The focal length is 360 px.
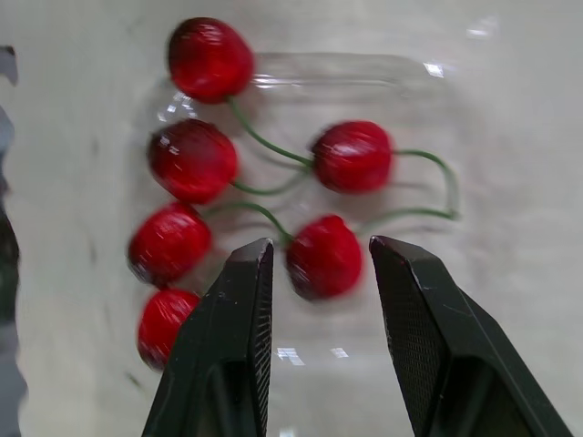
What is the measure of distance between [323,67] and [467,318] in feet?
0.38

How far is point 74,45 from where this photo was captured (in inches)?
5.72

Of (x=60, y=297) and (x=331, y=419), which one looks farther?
(x=60, y=297)

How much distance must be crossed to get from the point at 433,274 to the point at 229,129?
10.2 centimetres

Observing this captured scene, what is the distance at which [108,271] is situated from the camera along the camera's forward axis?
14.2cm

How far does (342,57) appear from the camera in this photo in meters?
0.14

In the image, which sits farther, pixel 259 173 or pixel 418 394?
pixel 259 173

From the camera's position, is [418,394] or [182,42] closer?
[418,394]

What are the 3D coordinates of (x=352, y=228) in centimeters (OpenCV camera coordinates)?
(2.4, 0.3, 14.1)

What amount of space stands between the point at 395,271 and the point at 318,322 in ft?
0.21

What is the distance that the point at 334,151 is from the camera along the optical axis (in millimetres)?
126

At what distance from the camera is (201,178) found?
0.13 meters

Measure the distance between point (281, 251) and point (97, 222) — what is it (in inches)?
2.95

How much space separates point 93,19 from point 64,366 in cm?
14.1

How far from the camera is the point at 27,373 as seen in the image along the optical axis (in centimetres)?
14.1

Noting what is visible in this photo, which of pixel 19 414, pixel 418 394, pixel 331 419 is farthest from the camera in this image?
pixel 19 414

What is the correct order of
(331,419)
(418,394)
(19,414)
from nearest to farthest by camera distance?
(418,394)
(331,419)
(19,414)

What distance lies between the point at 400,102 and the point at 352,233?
0.06 metres

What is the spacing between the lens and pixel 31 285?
0.14m

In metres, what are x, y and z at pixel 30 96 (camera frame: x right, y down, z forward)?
(-0.106, -0.051, 0.145)

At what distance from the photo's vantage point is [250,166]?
144 millimetres

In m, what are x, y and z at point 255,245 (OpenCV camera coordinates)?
(-0.009, 0.006, 0.091)

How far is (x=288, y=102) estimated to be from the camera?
14.4 centimetres
